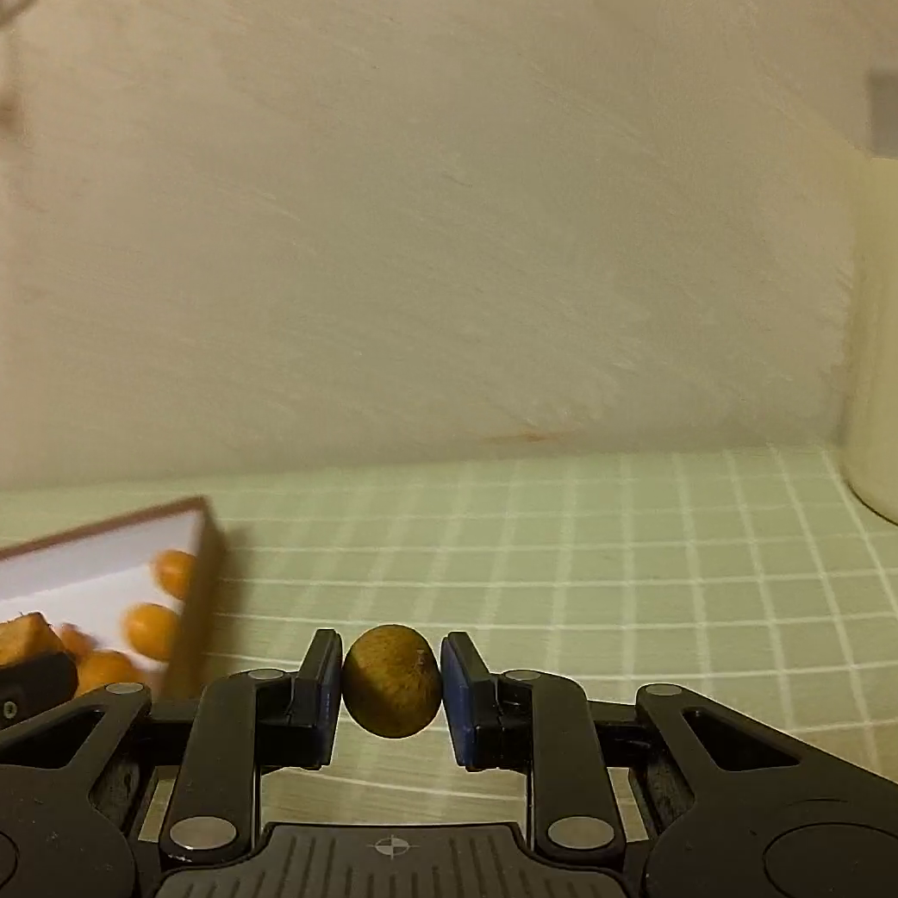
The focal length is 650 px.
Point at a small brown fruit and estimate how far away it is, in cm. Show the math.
Pixel: (389, 683)
Edges: (372, 628), (408, 736)
Apparent size = sqrt((408 - 372)**2 + (736 - 628)**2) = 114 px
True size ~ 2.2 cm
Depth = focal length * true size / apparent size = 650 * 2.2 / 114 = 12.5 cm
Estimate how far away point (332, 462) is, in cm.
55.8
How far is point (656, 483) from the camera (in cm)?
41.0
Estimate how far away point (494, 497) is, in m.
0.441
